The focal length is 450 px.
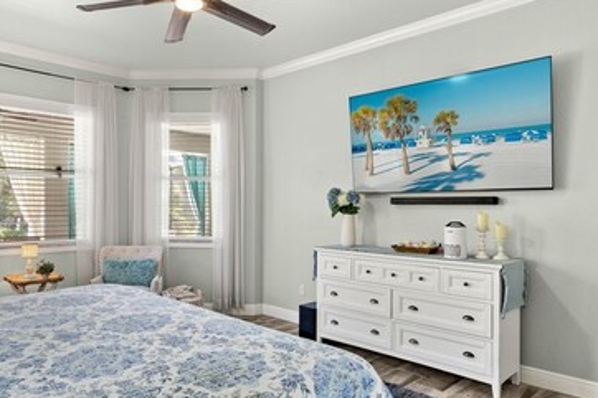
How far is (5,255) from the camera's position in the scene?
394cm

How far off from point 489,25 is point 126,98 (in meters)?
3.58

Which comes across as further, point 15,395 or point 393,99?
point 393,99

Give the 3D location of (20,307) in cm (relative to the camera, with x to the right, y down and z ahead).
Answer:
(-142, 56, 208)

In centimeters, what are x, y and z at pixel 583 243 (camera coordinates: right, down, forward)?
(185, 31, 330)

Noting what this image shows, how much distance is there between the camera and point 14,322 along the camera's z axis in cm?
184

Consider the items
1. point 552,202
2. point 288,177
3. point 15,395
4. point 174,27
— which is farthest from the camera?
point 288,177

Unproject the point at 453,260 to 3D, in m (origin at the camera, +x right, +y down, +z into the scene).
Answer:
(1.05, 0.44, 3.35)

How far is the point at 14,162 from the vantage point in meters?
4.06

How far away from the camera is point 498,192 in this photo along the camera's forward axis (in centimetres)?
361

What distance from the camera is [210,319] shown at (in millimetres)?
2013

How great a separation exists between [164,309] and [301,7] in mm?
2550

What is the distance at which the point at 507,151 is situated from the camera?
3.52m

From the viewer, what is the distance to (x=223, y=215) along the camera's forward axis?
195 inches

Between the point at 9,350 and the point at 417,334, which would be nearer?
the point at 9,350

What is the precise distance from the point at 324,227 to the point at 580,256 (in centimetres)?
210

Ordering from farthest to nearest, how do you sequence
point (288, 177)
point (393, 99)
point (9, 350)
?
point (288, 177)
point (393, 99)
point (9, 350)

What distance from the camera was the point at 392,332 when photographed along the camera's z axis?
3.62 meters

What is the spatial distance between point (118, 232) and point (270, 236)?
1708mm

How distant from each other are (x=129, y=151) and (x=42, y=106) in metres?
0.99

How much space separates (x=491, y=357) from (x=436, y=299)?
0.49 m

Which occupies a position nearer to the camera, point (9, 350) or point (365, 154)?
point (9, 350)

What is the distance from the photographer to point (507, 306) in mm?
3216
